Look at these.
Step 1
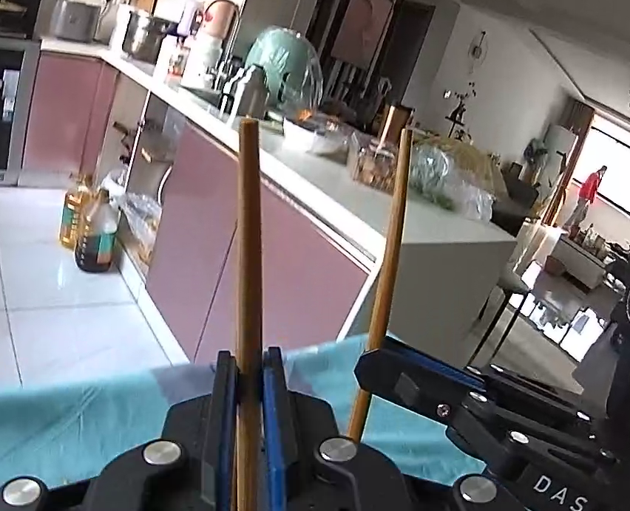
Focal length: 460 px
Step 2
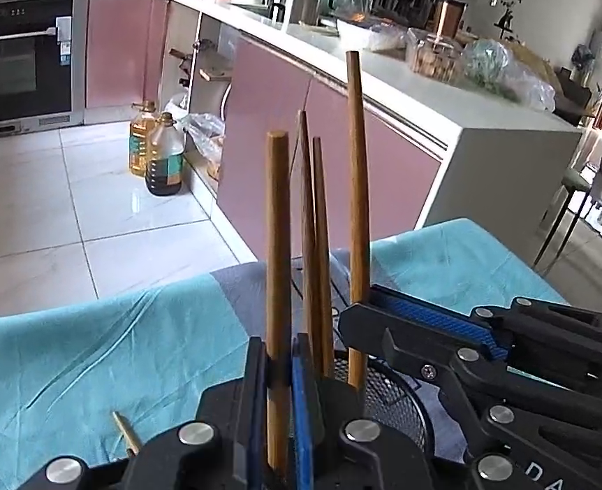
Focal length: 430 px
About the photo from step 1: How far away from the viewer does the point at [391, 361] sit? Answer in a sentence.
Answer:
Looking through the camera, the point at [391, 361] is about 17 centimetres away.
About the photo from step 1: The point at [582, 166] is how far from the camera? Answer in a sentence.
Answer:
The range from the camera to the point at [582, 166] is 568 centimetres.
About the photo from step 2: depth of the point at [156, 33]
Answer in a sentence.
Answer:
Along the camera's viewing axis, the point at [156, 33] is 189 centimetres out.
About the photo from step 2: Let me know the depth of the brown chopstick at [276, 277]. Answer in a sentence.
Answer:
The brown chopstick at [276, 277] has a depth from the camera of 14 centimetres.
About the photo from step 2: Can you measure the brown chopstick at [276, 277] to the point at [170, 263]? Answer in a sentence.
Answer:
The brown chopstick at [276, 277] and the point at [170, 263] sit about 135 centimetres from each other.
